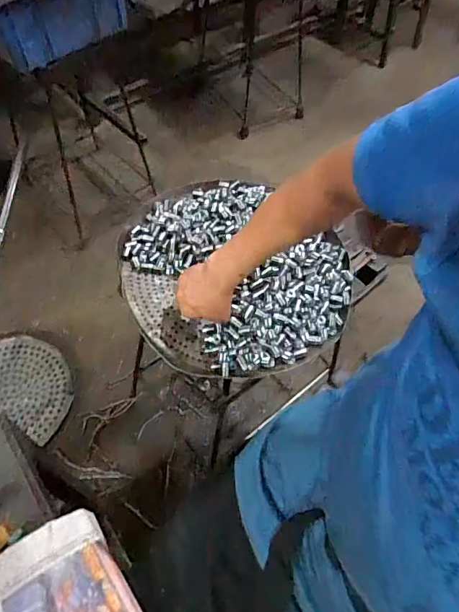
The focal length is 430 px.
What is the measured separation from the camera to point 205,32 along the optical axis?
2.317 meters

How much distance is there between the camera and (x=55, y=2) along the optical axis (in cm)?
96.4

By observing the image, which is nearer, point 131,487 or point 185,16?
point 131,487

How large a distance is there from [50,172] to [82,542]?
1.649 metres

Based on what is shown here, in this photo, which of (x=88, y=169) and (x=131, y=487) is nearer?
(x=131, y=487)

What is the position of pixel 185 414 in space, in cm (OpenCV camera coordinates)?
(-13.0, 31.4, 128.5)

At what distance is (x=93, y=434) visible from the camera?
122.8 cm

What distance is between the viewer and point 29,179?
1.755 metres

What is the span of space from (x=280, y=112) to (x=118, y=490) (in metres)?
1.805

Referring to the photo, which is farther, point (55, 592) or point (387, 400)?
point (55, 592)

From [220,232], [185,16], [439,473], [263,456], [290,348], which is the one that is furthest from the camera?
[185,16]

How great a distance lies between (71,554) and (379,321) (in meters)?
1.373

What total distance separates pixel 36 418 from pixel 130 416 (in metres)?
0.271

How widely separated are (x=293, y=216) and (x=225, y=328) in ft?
0.771

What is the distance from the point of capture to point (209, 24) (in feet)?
7.556

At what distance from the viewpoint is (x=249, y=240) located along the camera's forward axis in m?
0.501

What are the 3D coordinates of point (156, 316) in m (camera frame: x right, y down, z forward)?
(-0.115, 0.014, 0.686)

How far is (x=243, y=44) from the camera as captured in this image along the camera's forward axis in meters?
2.420

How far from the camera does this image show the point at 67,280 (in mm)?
1491

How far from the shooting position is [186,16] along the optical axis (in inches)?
88.63

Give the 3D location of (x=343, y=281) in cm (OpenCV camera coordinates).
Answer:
(18.6, -4.2, 69.4)

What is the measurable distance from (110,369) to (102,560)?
0.906 m

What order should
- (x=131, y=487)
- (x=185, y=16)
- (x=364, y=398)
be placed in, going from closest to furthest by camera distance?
(x=364, y=398) < (x=131, y=487) < (x=185, y=16)
